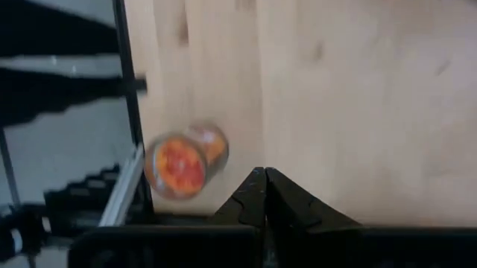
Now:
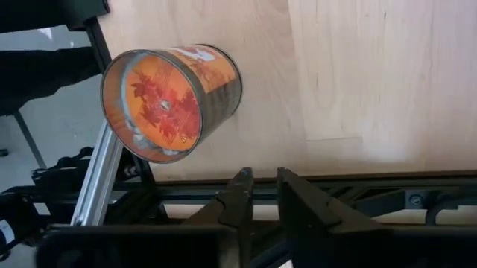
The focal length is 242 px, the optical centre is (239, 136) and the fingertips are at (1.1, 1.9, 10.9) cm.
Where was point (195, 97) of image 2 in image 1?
[203, 165]
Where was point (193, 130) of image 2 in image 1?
[197, 182]
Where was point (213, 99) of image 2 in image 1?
[211, 164]
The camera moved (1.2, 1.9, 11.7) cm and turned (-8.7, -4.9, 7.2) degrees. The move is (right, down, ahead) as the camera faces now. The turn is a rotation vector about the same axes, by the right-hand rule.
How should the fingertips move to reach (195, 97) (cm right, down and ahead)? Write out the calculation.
Same point in image 1: (203, 165)
Lens distortion: small
With the camera's turn undone = (203, 165) rotated by (8.7, 4.9, -7.2) degrees = (226, 131)
Parallax in y = 131 - 97 = 34 px
Pixels from centre = 131 - 136 = -5 px
Depth = (focal length * move down - pixels from centre * move ahead) / parallax = (242 * 1.9 - (-5) * 11.7) / 34 = (459.8 - (-58.5)) / 34 = 518.3 / 34 = 15.2 cm
Right of the camera = (x - centre x) * depth / focal length = (195 - 239) * 15.2 / 242 = -2.8 cm
Down from the camera = (y - centre y) * depth / focal length = (97 - 136) * 15.2 / 242 = -2.4 cm
From the fingertips = (right, down, depth) - fingertips = (-2.8, -2.4, 15.2) - (1.1, 1.9, 10.9) = (-3.9, -4.3, 4.3) cm
Between the fingers? no
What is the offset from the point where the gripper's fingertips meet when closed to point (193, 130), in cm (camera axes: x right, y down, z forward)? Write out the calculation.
Same point in image 1: (197, 182)
Lens distortion: small
With the camera's turn undone = (197, 182) rotated by (8.7, 4.9, -7.2) degrees = (222, 148)
Parallax in x = 222 - 193 = 29 px
Pixels from centre = 222 - 239 = -17 px
Depth = (focal length * move right - pixels from centre * move ahead) / parallax = (242 * 1.2 - (-17) * 11.7) / 29 = (290.4 - (-198.9)) / 29 = 489.3 / 29 = 16.9 cm
Right of the camera = (x - centre x) * depth / focal length = (193 - 239) * 16.9 / 242 = -3.2 cm
Down from the camera = (y - centre y) * depth / focal length = (130 - 136) * 16.9 / 242 = -0.4 cm
From the fingertips = (right, down, depth) - fingertips = (-3.2, -0.4, 16.9) - (1.1, 1.9, 10.9) = (-4.3, -2.3, 6.0) cm
Between the fingers? no
